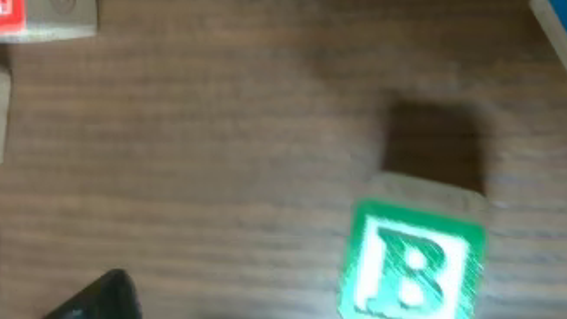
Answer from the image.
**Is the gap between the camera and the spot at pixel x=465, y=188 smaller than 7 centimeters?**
No

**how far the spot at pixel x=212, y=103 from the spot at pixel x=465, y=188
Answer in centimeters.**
7.7 centimeters

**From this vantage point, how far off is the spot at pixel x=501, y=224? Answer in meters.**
0.147 meters

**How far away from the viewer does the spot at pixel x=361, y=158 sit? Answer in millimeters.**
157 millimeters

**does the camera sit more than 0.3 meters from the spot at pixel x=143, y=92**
No

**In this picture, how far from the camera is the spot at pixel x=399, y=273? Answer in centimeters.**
12.7 centimeters

